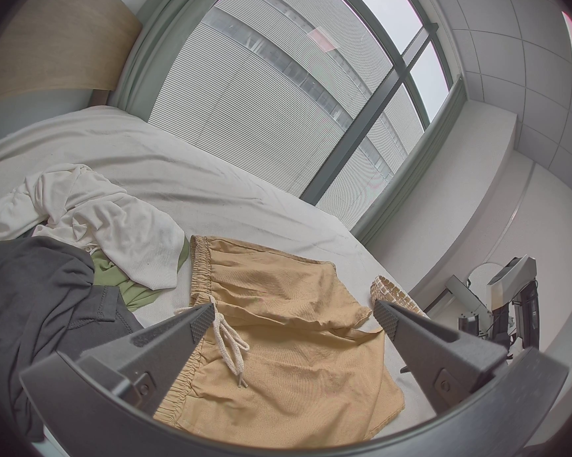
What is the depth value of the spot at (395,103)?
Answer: 119.6 centimetres
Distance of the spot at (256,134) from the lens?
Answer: 104.9 centimetres
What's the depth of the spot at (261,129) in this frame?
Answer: 104.1 centimetres
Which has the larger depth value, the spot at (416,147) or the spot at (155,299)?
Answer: The spot at (416,147)
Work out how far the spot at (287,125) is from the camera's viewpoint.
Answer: 109.2 centimetres
